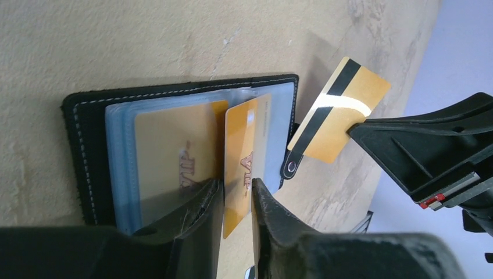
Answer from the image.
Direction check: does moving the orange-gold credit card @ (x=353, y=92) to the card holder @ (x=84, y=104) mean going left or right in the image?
Left.
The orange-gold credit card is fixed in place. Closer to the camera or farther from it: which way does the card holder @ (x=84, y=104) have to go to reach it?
Farther.
